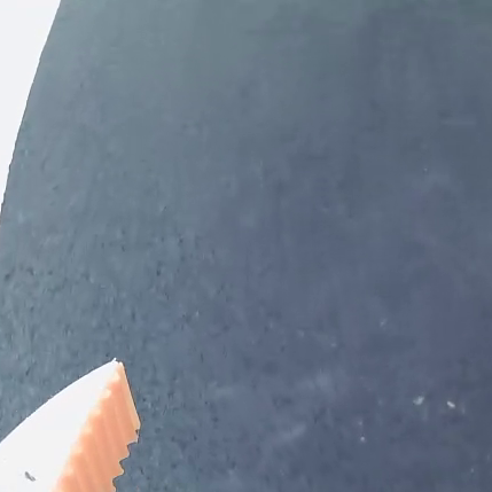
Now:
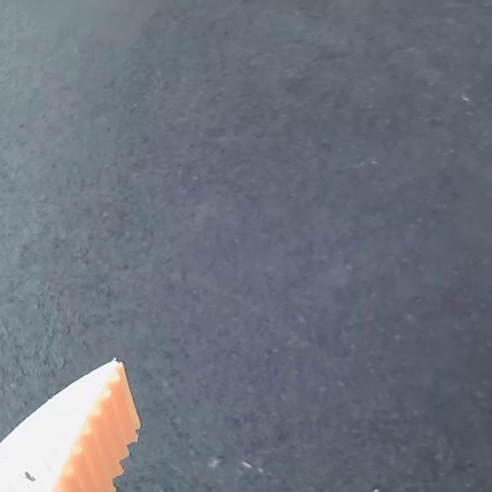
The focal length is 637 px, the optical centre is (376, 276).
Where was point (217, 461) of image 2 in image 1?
[422, 396]
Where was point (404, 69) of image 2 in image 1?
out of view
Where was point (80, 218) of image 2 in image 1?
[306, 169]
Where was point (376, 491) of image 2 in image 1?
out of view
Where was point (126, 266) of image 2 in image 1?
[352, 216]
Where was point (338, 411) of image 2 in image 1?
out of view
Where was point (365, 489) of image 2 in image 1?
out of view
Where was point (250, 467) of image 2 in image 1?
[453, 404]
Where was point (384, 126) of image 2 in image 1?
out of view
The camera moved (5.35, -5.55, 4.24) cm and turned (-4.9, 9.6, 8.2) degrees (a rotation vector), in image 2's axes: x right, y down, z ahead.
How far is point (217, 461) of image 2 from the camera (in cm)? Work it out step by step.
In image 1: (422, 396)
Lens distortion: too large to triangulate
Depth ≈ 28.8 cm
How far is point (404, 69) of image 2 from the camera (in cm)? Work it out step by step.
In image 1: out of view, so can't triangulate
Depth ≈ 38.3 cm
